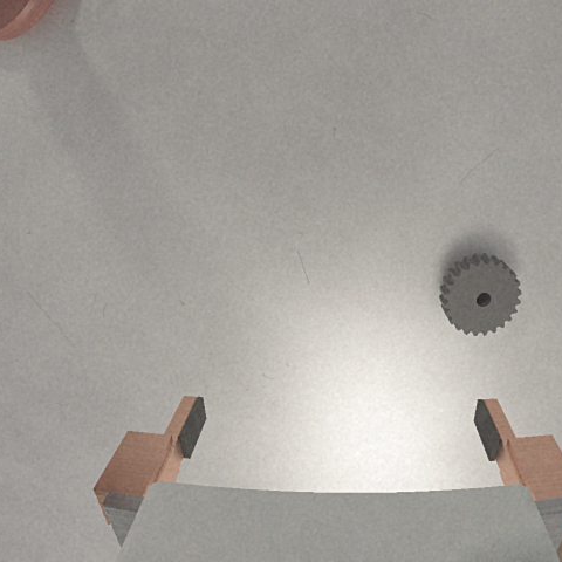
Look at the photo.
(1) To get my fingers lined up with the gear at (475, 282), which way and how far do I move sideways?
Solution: Right 8.0 centimetres
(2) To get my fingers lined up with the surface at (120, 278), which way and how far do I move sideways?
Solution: Left 14.4 centimetres
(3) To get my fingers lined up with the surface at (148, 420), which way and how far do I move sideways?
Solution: Left 14.6 centimetres
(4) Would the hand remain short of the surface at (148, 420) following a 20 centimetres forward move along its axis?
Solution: Nope
